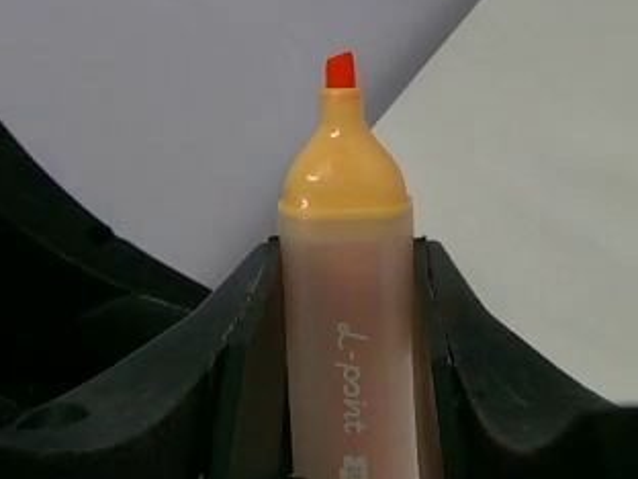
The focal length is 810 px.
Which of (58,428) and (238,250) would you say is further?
(238,250)

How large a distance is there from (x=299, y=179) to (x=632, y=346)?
0.337 meters

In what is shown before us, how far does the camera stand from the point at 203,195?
1.931 feet

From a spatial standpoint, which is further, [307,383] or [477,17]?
[477,17]

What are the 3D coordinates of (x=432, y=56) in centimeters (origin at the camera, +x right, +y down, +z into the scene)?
(9.2, -14.8, 64.1)

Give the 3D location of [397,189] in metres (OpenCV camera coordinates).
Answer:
(0.013, -0.008, 0.131)

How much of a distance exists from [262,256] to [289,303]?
0.034 feet

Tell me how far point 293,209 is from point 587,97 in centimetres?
43.8

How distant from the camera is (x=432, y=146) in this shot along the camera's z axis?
1.895 ft

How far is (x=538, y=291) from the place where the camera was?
1.528 feet

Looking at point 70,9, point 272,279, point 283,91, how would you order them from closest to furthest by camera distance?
point 272,279 < point 70,9 < point 283,91

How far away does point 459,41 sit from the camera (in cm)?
62.1

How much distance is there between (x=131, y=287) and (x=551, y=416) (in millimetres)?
117

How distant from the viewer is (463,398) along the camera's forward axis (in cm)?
8.2

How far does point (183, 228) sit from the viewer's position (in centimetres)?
58.9

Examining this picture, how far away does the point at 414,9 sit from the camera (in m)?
0.612

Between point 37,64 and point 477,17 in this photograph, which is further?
point 477,17

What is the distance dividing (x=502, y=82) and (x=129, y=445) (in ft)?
1.785

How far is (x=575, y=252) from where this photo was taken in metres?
0.464

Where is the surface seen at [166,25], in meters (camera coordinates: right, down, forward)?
(-0.099, -0.139, 0.524)

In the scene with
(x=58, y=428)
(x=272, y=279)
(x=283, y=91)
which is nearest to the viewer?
(x=58, y=428)

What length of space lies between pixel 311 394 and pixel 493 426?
0.070m

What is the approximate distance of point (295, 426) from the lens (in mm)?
139
